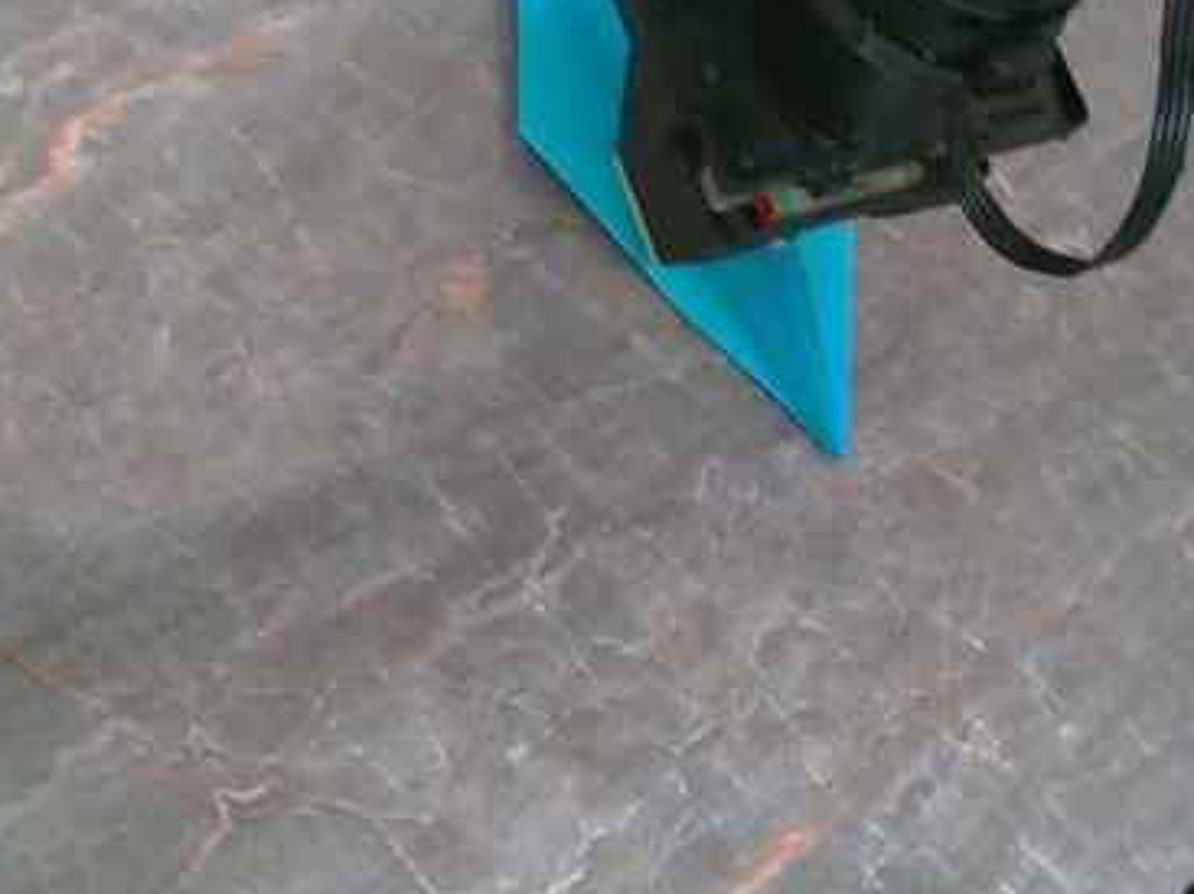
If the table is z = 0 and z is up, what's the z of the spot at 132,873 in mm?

0 mm

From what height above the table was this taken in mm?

288 mm

